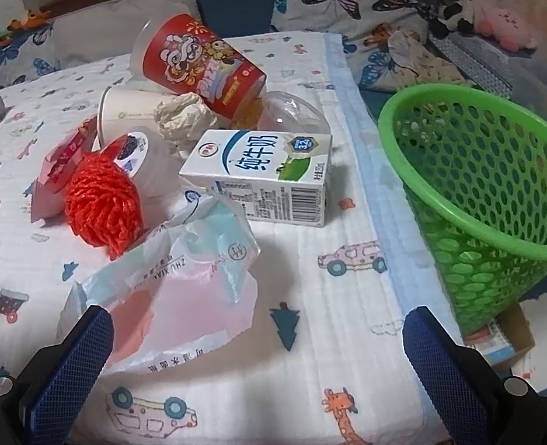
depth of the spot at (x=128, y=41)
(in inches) 44.0
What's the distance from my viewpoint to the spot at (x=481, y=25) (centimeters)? 95.1
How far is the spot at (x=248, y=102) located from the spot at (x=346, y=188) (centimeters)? 11.5
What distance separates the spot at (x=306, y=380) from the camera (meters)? 0.182
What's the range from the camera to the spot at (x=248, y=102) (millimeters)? 308
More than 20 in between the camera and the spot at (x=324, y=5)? yes
